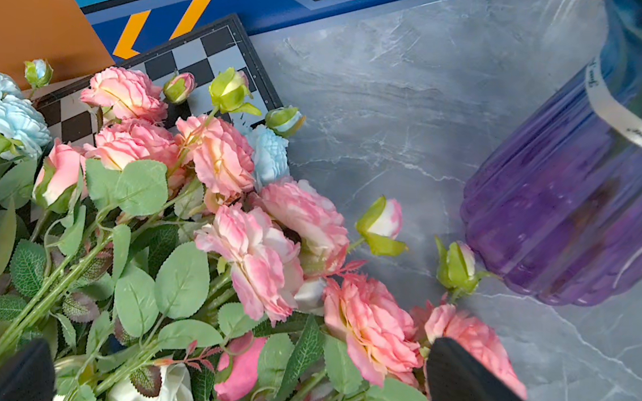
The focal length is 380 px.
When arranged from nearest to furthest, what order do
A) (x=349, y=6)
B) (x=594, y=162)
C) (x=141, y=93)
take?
(x=594, y=162), (x=141, y=93), (x=349, y=6)

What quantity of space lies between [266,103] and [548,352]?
0.902 feet

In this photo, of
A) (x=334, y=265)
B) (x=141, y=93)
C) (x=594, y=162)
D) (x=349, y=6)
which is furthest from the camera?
(x=349, y=6)

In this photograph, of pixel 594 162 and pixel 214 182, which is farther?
pixel 214 182

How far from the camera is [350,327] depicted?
0.836 ft

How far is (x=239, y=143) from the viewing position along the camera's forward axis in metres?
0.262

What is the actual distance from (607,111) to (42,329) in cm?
36.4

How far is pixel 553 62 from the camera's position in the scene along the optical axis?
41.6 cm

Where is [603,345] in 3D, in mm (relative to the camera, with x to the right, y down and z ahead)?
(180, 85, 315)

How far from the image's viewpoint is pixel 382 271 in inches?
13.22

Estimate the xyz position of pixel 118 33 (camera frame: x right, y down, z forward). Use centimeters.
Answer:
(-26.1, -20.2, 43.1)

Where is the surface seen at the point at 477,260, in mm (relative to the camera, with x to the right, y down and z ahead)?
(114, 39, 332)

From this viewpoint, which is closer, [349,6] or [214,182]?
[214,182]

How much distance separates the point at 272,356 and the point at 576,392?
19.5cm

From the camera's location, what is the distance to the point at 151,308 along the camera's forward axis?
0.768 feet

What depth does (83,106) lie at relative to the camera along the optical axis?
1.237 ft

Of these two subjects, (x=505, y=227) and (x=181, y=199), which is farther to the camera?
(x=505, y=227)

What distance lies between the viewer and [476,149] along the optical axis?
1.247 feet

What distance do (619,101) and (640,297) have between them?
195mm

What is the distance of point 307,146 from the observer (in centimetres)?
38.7

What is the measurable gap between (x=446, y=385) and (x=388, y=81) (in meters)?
0.352

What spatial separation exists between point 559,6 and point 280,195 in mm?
385

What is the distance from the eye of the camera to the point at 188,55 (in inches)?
15.69
